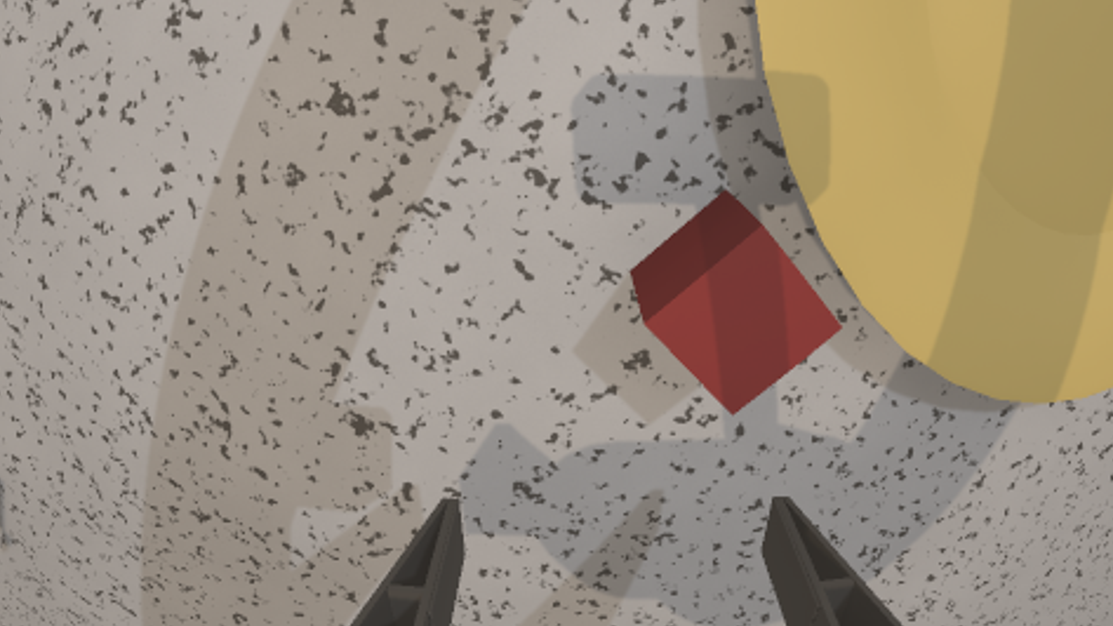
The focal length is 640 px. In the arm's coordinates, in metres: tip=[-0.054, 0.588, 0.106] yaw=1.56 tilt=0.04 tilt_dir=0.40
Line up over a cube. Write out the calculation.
Cube: pixel (730, 302)
Spot straight below the gripper: (605, 420)
Error right in the picture ≈ 0.022 m
Error up in the picture ≈ 0.050 m
Picture right, in the arm's axes = (cos(yaw), sin(yaw)) = (cos(1.56), sin(1.56)) = (0.011, 1.000)
Picture up, in the arm's axes = (-sin(yaw), cos(yaw)) = (-1.000, 0.011)
Move = error right × picture right + error up × picture up = 0.022 × (0.011, 1.000) + 0.050 × (-1.000, 0.011) = (-0.050, 0.023) m
Target = tip + move = (-0.054, 0.588) + (-0.050, 0.023) = (-0.104, 0.611) m
Length of the move = √((-0.050)² + 0.023²) = 0.055 m
Already lined up (within 0.02 m)? 0.055 ≥ 0.02, so no
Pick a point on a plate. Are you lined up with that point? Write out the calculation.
Plate: pixel (1027, 29)
Spot straight below the gripper: (605, 420)
Error right in the picture ≈ 0.112 m
Error up in the picture ≈ 0.117 m
Picture right, in the arm's axes = (cos(yaw), sin(yaw)) = (cos(1.56), sin(1.56)) = (0.011, 1.000)
Picture up, in the arm's axes = (-sin(yaw), cos(yaw)) = (-1.000, 0.011)
Move = error right × picture right + error up × picture up = 0.112 × (0.011, 1.000) + 0.117 × (-1.000, 0.011) = (-0.116, 0.113) m
Target = tip + move = (-0.054, 0.588) + (-0.116, 0.113) = (-0.170, 0.701) m
Length of the move = √((-0.116)² + 0.113²) = 0.162 m
Lined up (within 0.02 m)? 0.162 ≥ 0.02, so no
